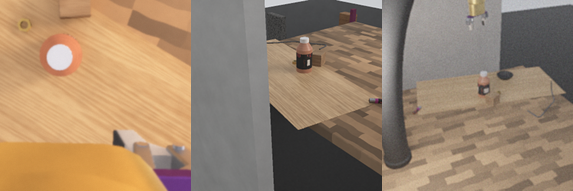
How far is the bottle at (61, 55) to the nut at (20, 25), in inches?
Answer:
5.2
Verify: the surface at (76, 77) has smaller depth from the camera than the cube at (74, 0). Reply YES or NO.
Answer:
NO.
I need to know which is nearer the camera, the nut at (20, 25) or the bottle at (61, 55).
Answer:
bottle
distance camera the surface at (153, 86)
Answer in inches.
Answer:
18.7
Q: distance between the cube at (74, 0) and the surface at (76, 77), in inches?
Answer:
4.9
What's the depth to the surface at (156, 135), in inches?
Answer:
19.4
